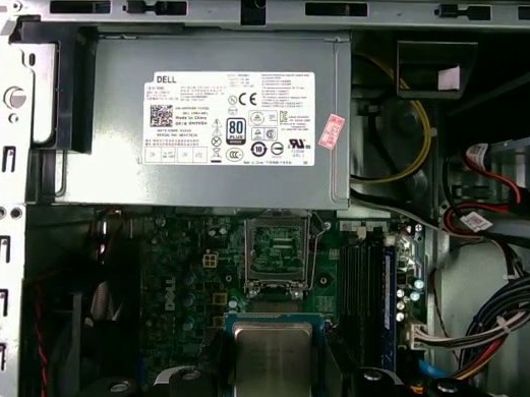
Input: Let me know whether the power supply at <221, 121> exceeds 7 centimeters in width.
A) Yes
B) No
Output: A
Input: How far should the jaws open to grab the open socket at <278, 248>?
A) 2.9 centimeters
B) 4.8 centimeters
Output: B
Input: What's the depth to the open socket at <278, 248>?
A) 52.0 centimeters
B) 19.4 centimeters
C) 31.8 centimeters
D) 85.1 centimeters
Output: C
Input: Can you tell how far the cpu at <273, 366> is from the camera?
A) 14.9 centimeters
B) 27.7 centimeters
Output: A
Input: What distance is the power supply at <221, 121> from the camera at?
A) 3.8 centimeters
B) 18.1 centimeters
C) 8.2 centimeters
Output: B
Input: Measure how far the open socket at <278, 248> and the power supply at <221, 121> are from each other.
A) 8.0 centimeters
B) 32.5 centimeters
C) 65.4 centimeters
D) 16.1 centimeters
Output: D
